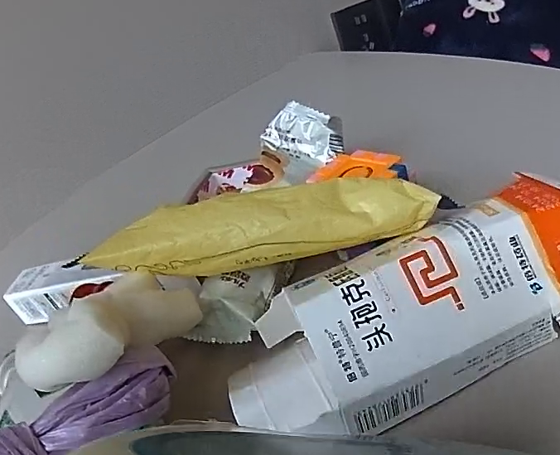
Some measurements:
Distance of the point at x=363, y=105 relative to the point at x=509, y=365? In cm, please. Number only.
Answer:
28.3
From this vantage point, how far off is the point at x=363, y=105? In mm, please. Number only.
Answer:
406
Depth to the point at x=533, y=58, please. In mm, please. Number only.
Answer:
496
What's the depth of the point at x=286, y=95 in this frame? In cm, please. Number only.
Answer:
49.0
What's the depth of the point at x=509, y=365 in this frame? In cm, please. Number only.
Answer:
16.6
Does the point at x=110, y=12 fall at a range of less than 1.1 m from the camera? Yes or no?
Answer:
Yes.
